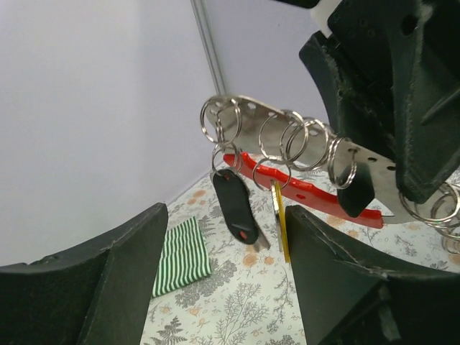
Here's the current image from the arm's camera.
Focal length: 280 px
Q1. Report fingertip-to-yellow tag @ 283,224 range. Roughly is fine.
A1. 3 centimetres

